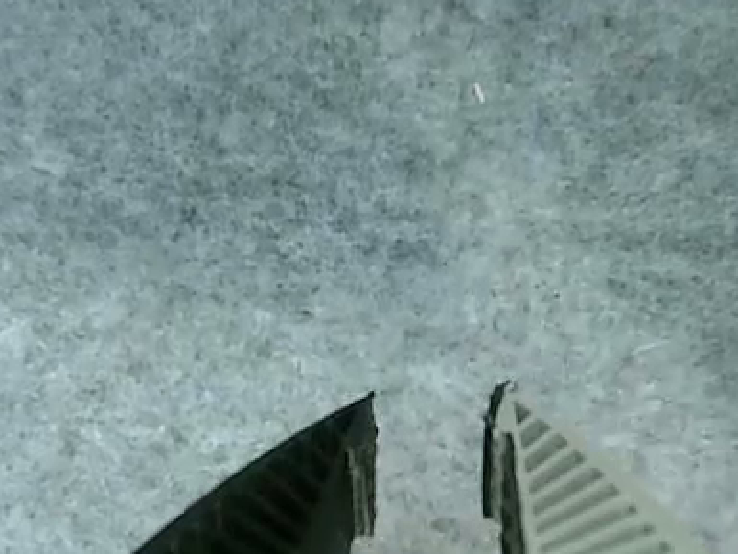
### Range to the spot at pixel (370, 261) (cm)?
13.4

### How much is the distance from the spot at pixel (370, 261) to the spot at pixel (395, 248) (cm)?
0.4

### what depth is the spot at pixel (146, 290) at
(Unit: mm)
137

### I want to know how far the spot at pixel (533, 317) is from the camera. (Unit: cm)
13.5

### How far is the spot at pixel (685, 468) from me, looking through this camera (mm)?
140

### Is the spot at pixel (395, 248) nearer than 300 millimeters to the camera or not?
yes

